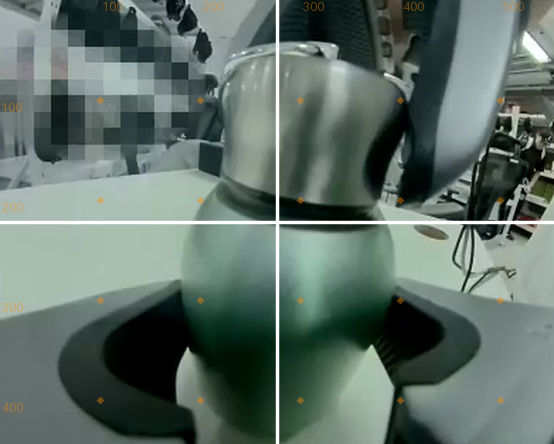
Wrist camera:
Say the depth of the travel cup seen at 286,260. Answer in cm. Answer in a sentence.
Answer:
In this image, the depth of the travel cup seen at 286,260 is roughly 6.6 cm.
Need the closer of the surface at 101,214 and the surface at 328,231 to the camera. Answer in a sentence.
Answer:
Between the surface at 101,214 and the surface at 328,231, the one that comes first in depth is the surface at 328,231.
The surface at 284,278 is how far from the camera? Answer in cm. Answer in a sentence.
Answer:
The surface at 284,278 appears at a camera distance of 6.7 cm.
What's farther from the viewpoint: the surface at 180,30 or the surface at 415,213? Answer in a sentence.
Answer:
Comparing the surface at 180,30 with the surface at 415,213, the object at greater depth is the surface at 180,30.
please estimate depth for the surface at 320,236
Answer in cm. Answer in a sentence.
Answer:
The surface at 320,236 sits 6.7 cm from the camera.
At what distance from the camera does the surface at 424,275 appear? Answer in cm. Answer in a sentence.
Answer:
Relative to the camera, the surface at 424,275 sits at a depth of 21.1 cm.
